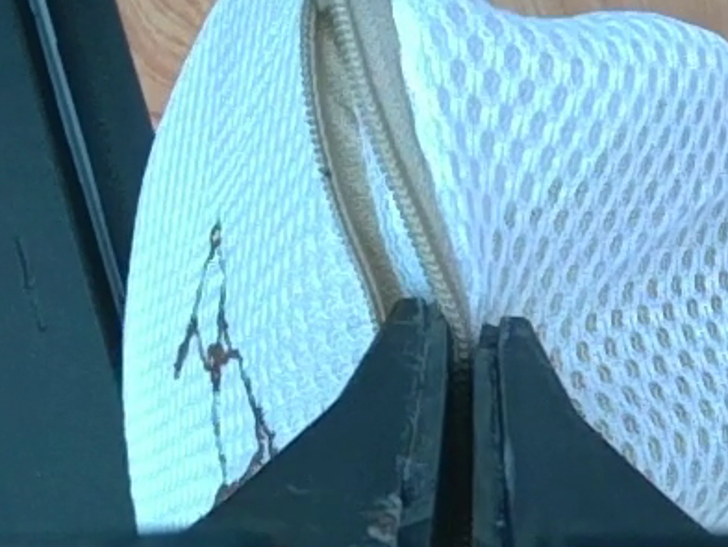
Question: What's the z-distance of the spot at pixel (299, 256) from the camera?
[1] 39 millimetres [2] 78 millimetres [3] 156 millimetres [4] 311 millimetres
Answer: [3]

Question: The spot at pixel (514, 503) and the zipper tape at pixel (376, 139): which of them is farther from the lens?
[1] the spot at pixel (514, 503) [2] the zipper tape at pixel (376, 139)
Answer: [2]

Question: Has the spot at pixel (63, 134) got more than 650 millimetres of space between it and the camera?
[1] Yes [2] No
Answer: [2]

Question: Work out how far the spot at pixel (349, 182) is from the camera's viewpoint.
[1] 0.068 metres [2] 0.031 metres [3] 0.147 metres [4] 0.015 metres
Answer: [3]

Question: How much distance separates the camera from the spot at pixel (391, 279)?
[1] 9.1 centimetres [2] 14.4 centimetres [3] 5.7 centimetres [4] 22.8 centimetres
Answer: [2]

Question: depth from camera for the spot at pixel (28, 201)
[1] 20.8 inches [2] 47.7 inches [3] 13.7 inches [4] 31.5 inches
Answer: [3]

